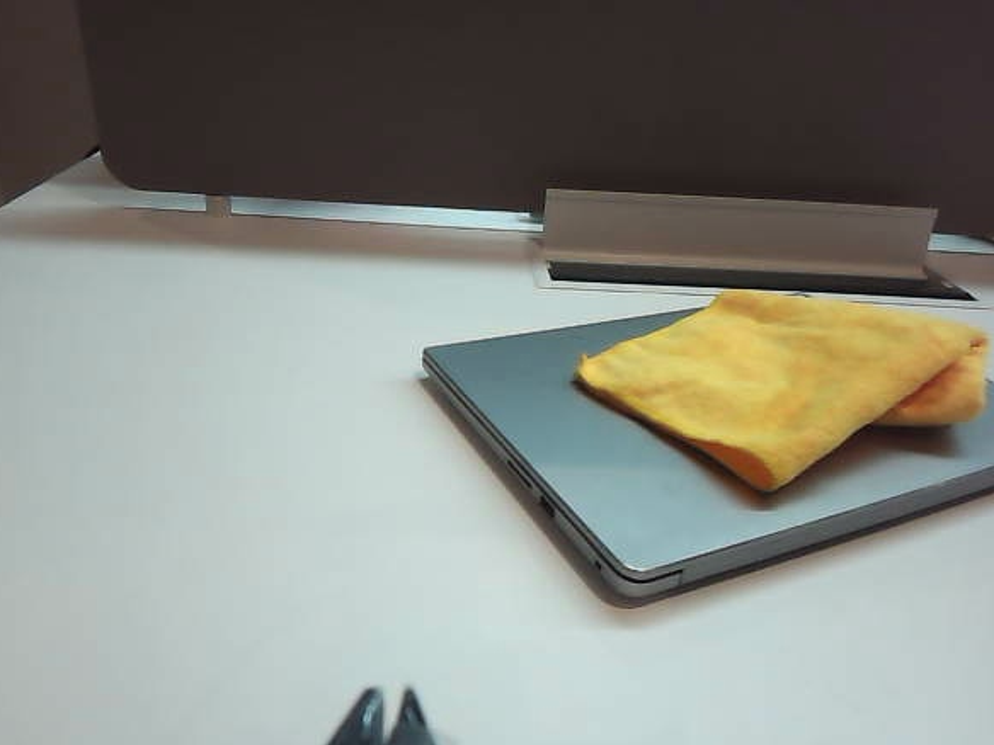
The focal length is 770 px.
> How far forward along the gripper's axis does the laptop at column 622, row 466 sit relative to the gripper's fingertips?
Close to 26.1 cm.
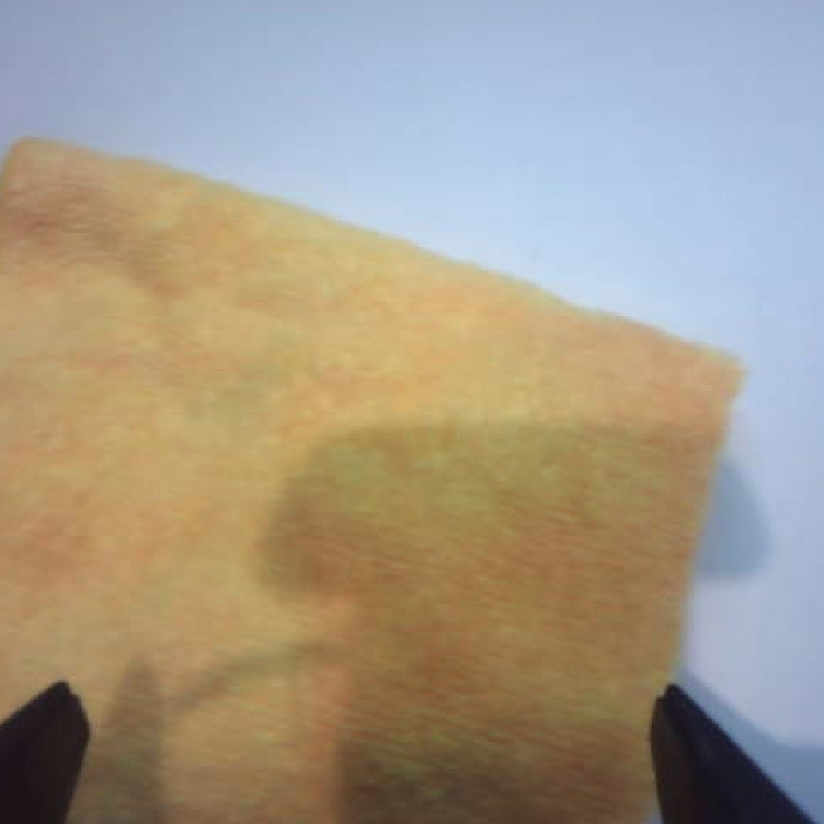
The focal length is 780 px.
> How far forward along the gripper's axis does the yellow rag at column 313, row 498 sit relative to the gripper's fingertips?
Close to 4.0 cm.
